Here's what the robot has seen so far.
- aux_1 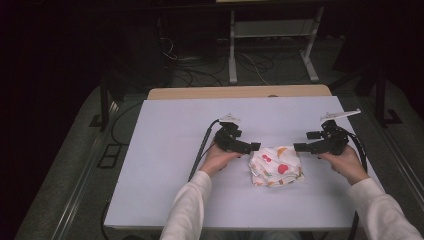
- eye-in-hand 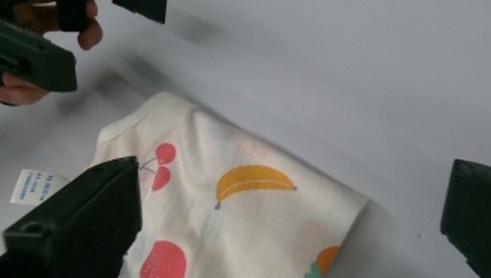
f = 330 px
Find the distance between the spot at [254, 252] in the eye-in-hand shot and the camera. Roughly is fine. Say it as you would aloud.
six inches

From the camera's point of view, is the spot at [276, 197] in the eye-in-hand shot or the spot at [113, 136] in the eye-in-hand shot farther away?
the spot at [113, 136] in the eye-in-hand shot

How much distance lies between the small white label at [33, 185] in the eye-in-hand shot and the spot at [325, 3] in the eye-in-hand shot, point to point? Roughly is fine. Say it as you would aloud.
nine inches

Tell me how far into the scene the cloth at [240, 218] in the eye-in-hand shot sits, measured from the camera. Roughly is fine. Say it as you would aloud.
six inches

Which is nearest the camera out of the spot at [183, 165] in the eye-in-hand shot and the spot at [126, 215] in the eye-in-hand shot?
the spot at [126, 215] in the eye-in-hand shot

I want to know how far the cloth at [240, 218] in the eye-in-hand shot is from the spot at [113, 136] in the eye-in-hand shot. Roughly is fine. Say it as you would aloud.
four inches

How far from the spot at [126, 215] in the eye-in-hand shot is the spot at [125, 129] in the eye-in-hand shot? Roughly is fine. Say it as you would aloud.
five inches

